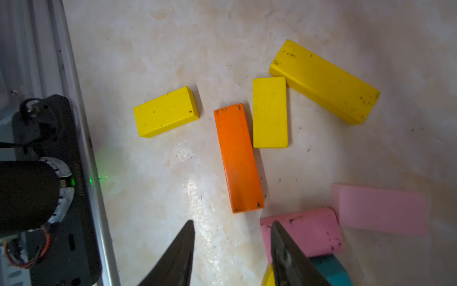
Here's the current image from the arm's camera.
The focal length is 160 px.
Input: The orange bar — how wide is it in reality? Answer in cm. Leave out the unit.
Output: 2.9
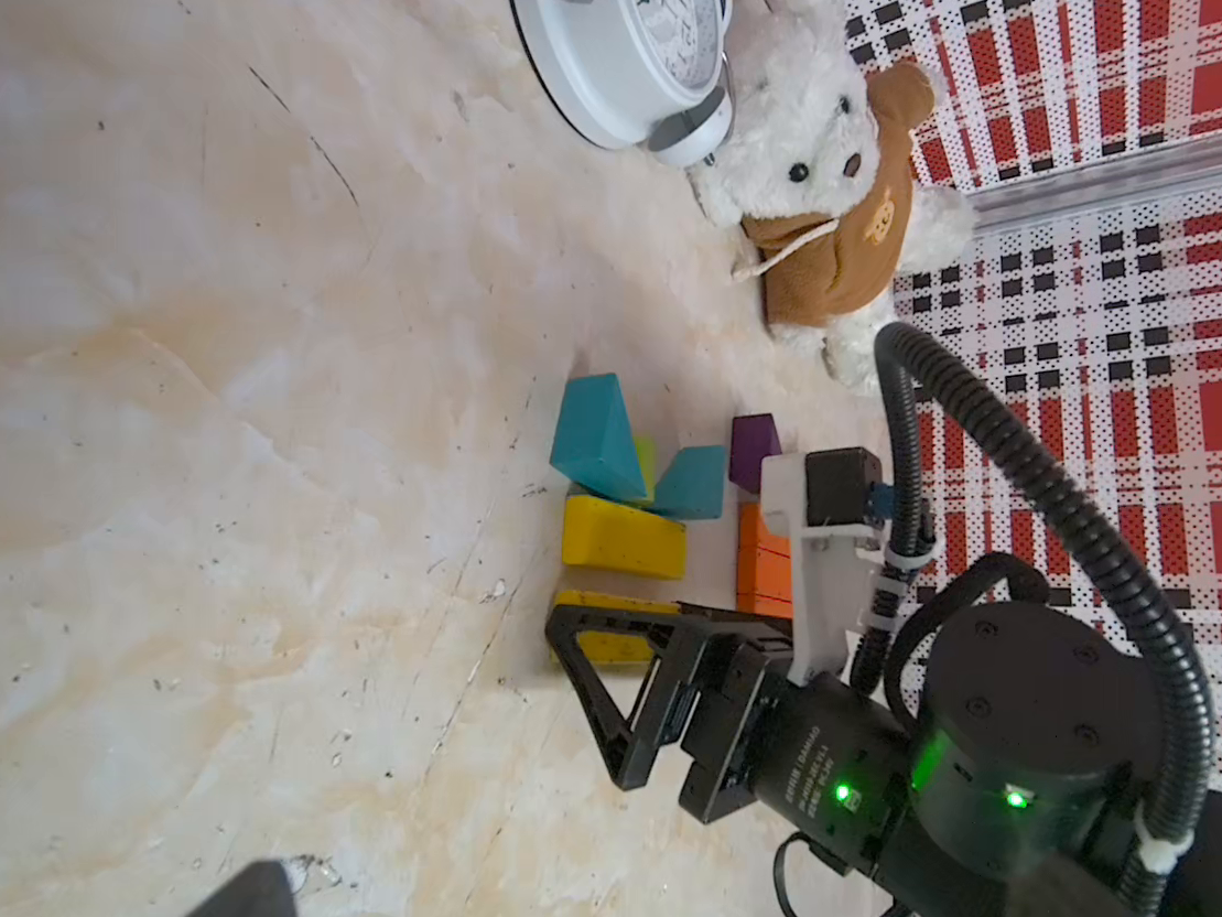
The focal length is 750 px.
Input: The teal block at (593, 437) — how wide is it in reality? Answer in cm. Leave out the unit.
Output: 3.8
